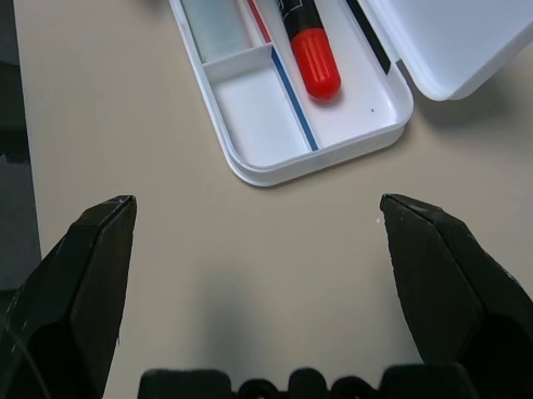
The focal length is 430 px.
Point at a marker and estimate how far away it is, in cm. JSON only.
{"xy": [308, 37], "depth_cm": 20.4}
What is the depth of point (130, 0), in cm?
23.8
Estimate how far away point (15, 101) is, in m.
0.418
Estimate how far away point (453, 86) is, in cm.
17.6
